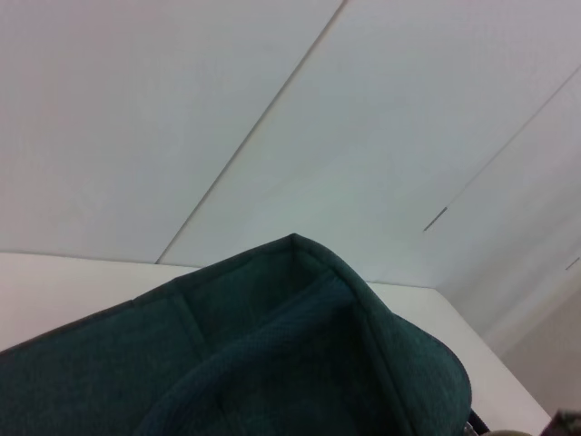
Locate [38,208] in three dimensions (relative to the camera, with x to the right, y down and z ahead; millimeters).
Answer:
(-168, -8, 381)

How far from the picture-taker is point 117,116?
35.8 centimetres

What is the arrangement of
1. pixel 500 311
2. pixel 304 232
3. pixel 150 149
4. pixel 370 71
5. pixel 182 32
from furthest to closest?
pixel 500 311
pixel 304 232
pixel 370 71
pixel 150 149
pixel 182 32

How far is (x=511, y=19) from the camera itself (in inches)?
19.72

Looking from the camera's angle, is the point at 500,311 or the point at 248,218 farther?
the point at 500,311

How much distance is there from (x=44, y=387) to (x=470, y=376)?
59.3 centimetres

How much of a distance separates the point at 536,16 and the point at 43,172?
44.8 centimetres

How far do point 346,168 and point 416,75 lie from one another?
105 millimetres

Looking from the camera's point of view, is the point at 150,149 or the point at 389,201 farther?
the point at 389,201

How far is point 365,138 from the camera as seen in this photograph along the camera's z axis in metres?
0.52

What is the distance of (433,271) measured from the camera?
33.91 inches

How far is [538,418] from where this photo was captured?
78.7cm

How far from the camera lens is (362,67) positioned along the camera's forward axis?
0.44 metres

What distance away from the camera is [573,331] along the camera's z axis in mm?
1605

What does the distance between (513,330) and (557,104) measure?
98.6cm

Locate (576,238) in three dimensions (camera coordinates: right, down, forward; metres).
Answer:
(0.609, 0.037, 1.165)

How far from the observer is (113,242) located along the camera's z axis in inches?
17.43

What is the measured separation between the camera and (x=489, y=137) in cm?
64.1

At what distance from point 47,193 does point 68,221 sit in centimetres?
3.4

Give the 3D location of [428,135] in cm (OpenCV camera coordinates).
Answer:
(14.8, -8.7, 56.9)

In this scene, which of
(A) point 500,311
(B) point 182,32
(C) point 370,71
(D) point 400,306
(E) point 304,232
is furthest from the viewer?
(A) point 500,311

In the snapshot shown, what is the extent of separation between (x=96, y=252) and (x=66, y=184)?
0.269ft
